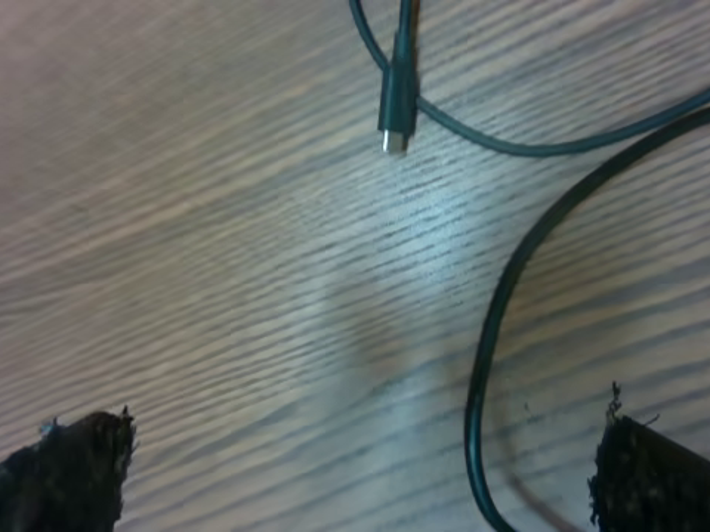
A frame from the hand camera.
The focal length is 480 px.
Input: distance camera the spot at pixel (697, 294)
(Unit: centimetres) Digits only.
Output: 15.3
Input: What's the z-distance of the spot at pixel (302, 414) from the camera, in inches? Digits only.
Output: 7.6
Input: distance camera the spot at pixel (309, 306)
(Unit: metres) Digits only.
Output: 0.191
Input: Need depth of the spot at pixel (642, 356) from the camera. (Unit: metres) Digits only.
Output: 0.158
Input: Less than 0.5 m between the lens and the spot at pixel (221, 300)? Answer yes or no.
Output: Yes.
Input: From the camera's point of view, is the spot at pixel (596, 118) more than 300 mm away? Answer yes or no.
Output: No.
